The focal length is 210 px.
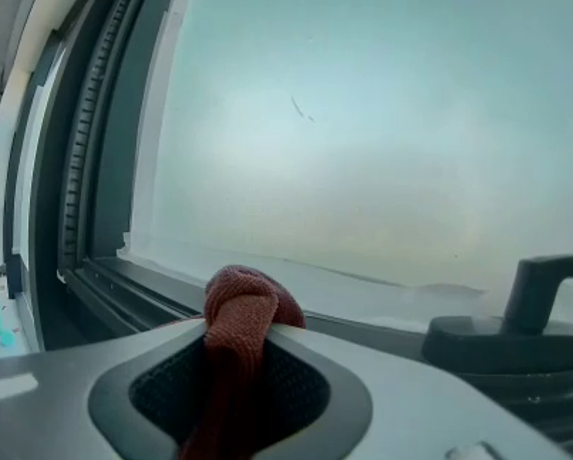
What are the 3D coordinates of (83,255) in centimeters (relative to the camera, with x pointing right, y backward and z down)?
(-23.9, -18.5, 3.5)

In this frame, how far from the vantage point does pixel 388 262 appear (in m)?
0.14

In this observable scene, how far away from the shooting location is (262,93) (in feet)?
0.57

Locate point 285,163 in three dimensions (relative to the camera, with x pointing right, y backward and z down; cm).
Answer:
(0.0, -16.7, -5.3)

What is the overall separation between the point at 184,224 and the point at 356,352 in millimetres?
190

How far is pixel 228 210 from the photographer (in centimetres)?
18.5

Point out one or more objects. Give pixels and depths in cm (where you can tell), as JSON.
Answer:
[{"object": "handle", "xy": [528, 296]}, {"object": "cloth", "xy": [242, 296], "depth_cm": 9.5}]

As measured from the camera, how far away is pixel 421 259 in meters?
0.14

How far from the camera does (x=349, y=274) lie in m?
0.15

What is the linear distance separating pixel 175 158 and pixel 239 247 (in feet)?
0.42

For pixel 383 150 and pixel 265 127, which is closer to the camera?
pixel 383 150

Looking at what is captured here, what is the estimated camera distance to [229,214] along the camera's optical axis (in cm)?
18.4

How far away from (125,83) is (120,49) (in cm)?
5.5

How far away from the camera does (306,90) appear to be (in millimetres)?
159

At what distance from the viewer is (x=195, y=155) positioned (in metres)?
0.20

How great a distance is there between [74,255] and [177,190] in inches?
6.07

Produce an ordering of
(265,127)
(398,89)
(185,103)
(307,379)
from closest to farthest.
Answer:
(307,379) < (398,89) < (265,127) < (185,103)

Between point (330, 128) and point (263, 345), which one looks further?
point (330, 128)
